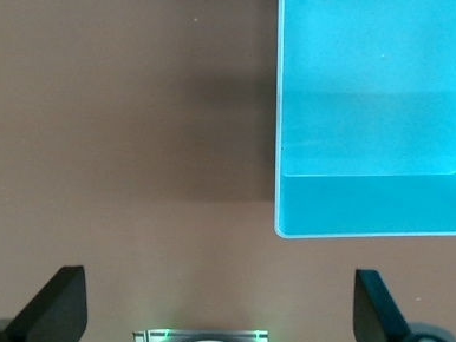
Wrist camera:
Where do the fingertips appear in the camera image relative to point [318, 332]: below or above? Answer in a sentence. In the camera image, the fingertips are above point [318, 332].
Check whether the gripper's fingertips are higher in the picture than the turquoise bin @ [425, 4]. No.
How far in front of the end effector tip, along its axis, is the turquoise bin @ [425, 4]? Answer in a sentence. That'd be 0.319 m.
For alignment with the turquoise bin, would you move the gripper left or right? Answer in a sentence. It's right for the turquoise bin.
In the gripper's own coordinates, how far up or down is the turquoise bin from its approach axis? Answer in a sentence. It's 0.137 m up.
